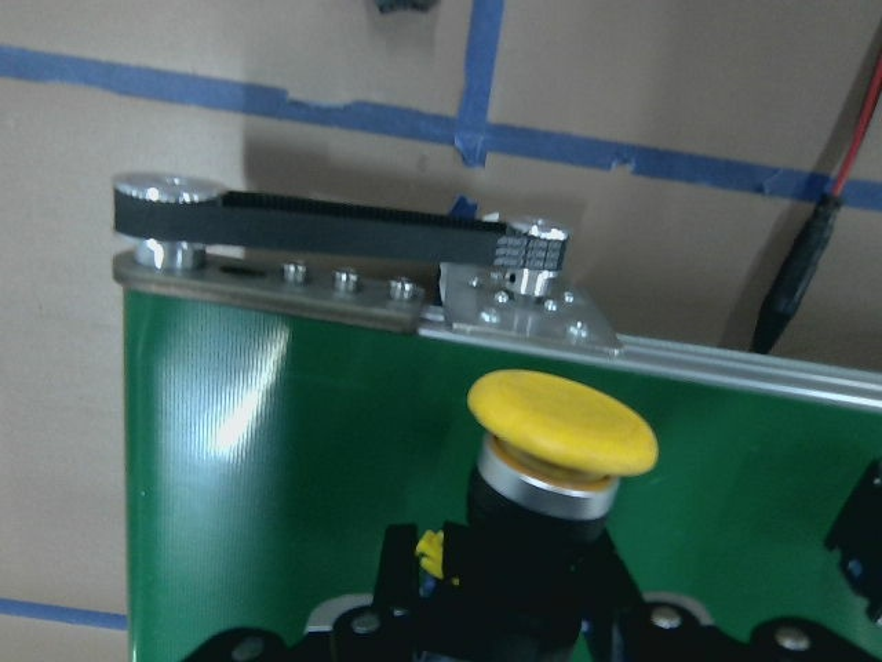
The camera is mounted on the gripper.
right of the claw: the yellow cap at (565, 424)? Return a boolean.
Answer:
True
